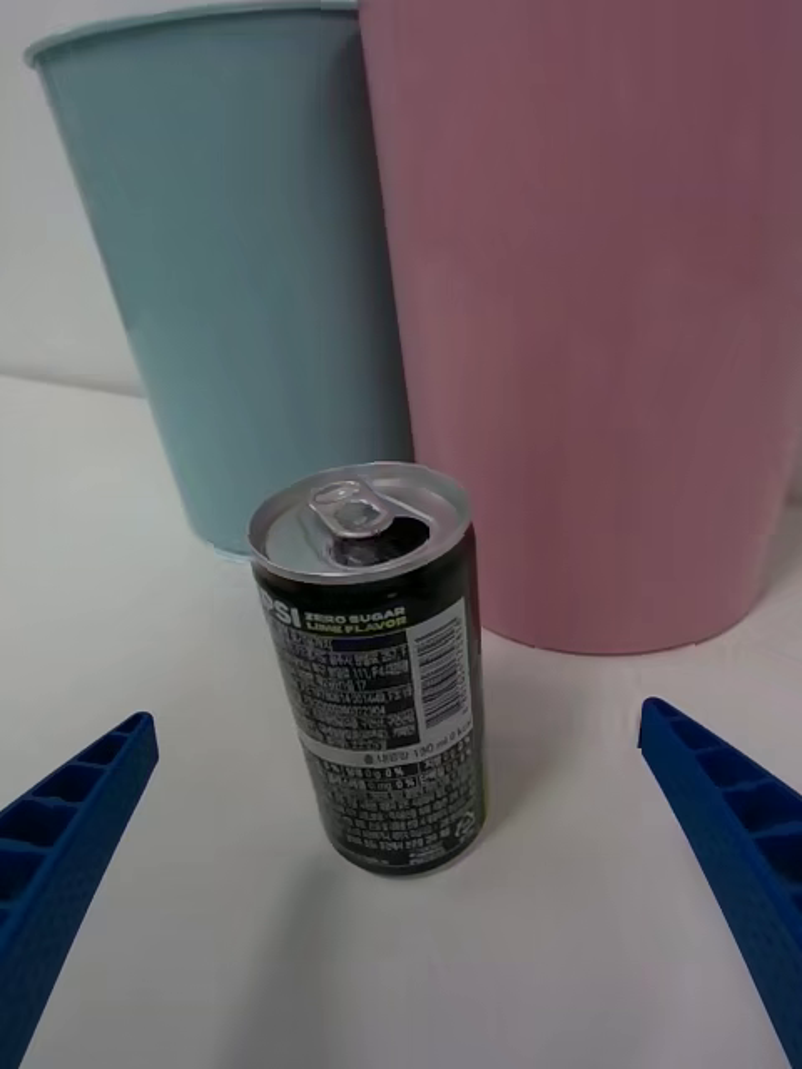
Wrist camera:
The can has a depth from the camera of 140 mm.
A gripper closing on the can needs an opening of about 47 mm.
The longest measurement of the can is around 112 mm.
